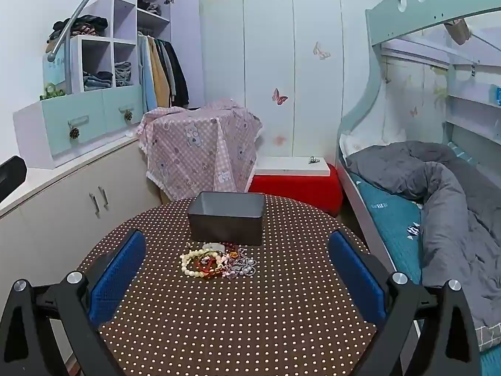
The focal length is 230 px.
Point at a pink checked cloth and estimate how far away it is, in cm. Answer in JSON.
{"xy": [204, 148], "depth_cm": 118.9}
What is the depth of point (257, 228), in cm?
40.5
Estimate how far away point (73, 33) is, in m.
0.762
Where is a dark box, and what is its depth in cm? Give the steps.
Position in the image: (221, 217)
Opposite edges: (188, 215), (262, 219)
Size in the image = √((262 − 188)² + (219 − 215)²) = 74 px
Actual size ≈ 14.0 cm
Distance from the camera = focal length × actual size / size in the image = 230 × 14.0 / 74 = 43.5 cm
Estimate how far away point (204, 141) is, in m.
1.179
